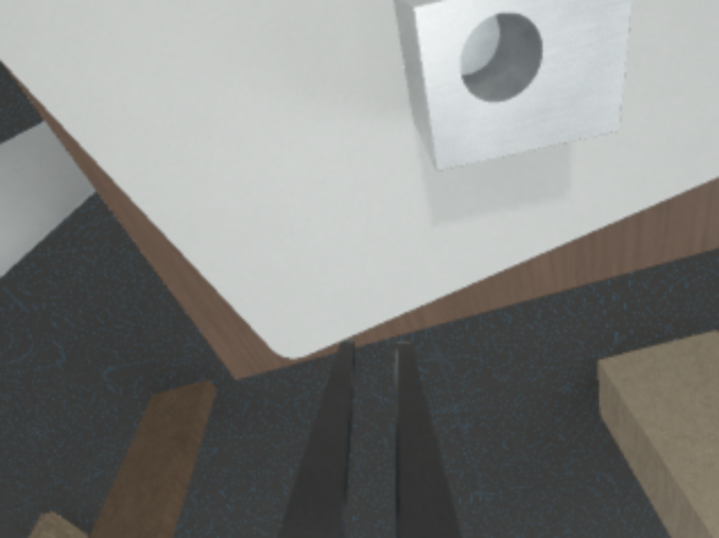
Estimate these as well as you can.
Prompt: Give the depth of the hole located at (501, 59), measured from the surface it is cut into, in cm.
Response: 5.3

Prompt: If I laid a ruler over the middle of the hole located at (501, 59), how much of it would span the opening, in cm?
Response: 3.1

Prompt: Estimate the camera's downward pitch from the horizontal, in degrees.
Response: 55

